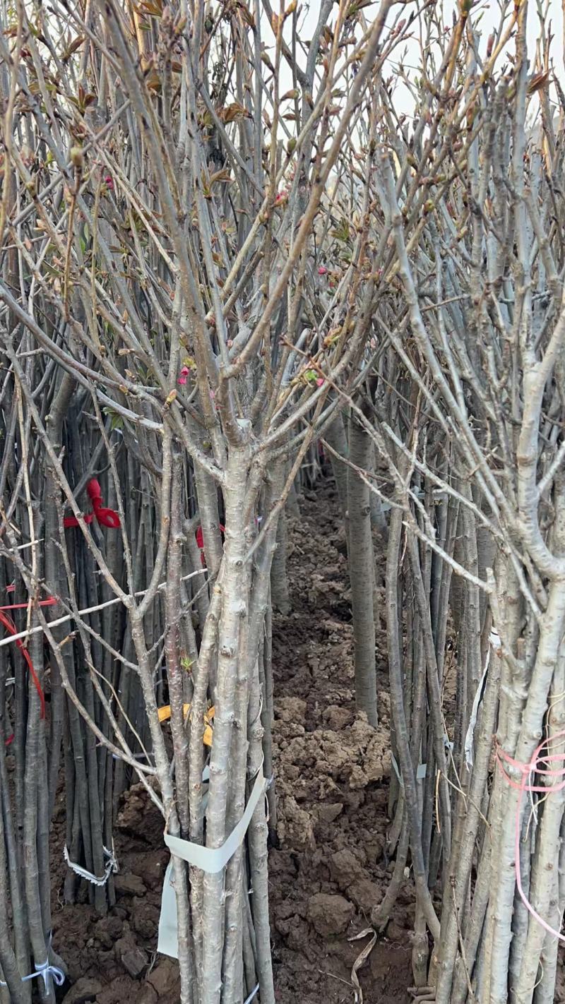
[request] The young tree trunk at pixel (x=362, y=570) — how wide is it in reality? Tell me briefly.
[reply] 0.05m or so.
